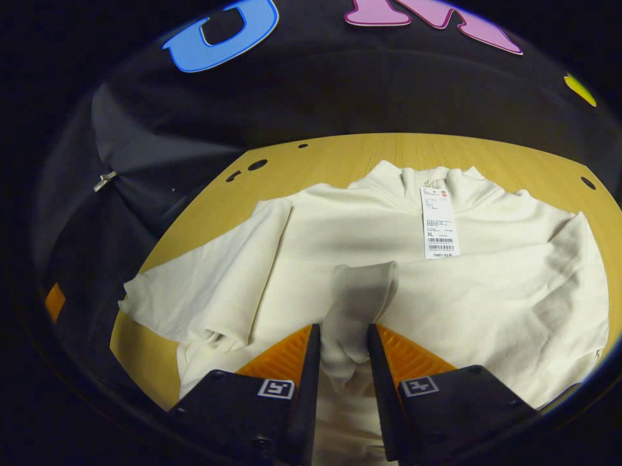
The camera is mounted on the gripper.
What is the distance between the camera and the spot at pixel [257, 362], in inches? About 3.5 in.
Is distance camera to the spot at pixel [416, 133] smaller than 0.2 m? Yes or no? No.
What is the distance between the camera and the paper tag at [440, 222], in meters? About 0.196 m.
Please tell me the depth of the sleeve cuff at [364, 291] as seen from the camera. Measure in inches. About 6.2 in.
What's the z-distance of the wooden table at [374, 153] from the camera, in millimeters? About 373 mm.
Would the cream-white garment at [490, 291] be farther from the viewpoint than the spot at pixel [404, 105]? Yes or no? No.
